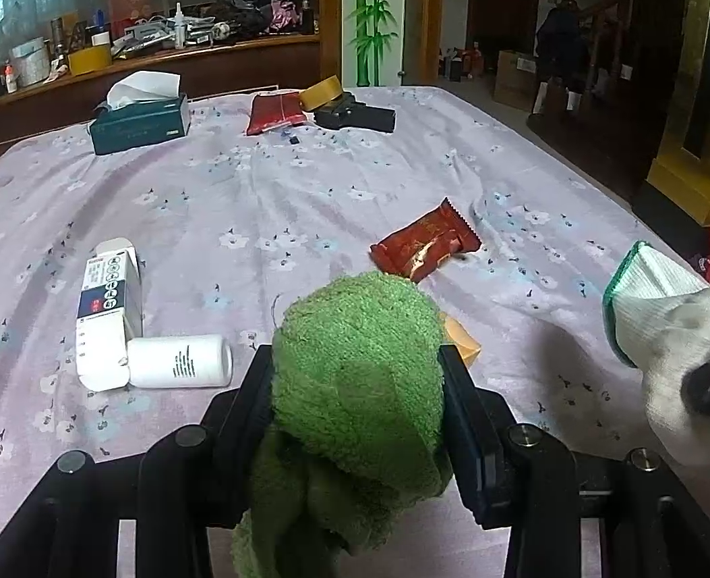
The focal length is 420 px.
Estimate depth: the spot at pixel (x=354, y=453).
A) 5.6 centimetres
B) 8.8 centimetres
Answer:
B) 8.8 centimetres
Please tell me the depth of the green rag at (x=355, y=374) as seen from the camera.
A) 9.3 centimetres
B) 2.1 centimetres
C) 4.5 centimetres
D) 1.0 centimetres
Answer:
A) 9.3 centimetres
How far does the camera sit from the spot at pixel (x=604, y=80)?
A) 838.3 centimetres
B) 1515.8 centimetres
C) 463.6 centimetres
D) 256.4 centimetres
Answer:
D) 256.4 centimetres
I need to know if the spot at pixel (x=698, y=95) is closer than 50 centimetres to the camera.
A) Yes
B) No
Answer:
B) No
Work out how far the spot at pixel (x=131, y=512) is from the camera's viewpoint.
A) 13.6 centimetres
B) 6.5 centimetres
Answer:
B) 6.5 centimetres
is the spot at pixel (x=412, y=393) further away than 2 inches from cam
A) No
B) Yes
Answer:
B) Yes
